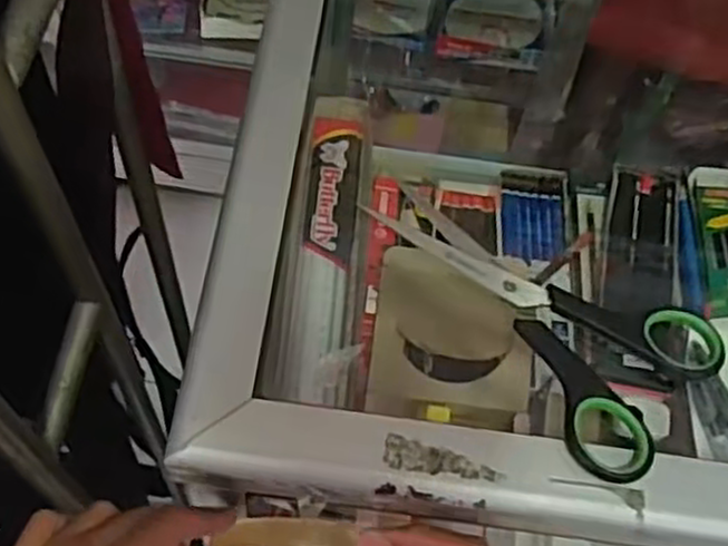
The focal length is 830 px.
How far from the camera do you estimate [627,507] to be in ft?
1.050

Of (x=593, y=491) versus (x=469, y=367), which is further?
(x=469, y=367)

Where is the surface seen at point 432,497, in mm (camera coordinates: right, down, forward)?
(25, 85, 318)

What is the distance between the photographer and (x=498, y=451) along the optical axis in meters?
0.328

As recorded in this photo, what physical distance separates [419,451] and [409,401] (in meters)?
0.217

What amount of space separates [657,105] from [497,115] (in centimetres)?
33.3

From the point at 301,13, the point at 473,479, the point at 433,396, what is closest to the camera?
the point at 473,479

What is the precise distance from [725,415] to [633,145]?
31.98 inches

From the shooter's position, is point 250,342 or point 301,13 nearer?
point 250,342

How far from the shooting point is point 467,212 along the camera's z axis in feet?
2.067

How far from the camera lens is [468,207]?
0.631 meters

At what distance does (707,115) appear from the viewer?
139.4cm

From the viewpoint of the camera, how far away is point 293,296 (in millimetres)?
589

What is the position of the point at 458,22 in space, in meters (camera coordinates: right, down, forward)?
(0.151, -0.405, 1.342)

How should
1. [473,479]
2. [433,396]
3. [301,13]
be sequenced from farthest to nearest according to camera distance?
[433,396], [301,13], [473,479]

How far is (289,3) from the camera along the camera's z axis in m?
0.431

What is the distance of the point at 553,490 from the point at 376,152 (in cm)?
39.1

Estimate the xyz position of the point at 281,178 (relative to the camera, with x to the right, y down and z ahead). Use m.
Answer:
(-0.038, -0.043, 0.374)

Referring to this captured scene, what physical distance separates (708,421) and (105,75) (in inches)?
16.70

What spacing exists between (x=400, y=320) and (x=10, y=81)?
0.977ft

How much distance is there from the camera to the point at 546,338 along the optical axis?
34.7cm

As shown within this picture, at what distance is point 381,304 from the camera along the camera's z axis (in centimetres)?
56.8
